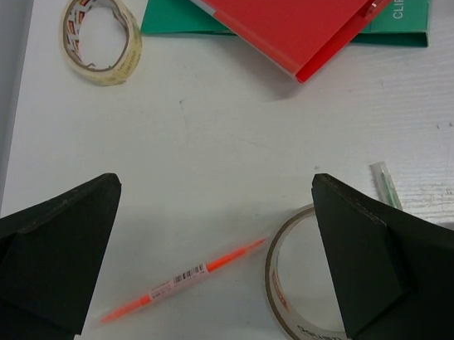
The arm must reach the green folder, starting from the tan tape roll; which direction across the image is that, left or right?
A. right B. left
Answer: A
Sweeping a sheet leftward across the whole view, which ends up covered first: the tan tape roll or the green folder?
A. the green folder B. the tan tape roll
Answer: A
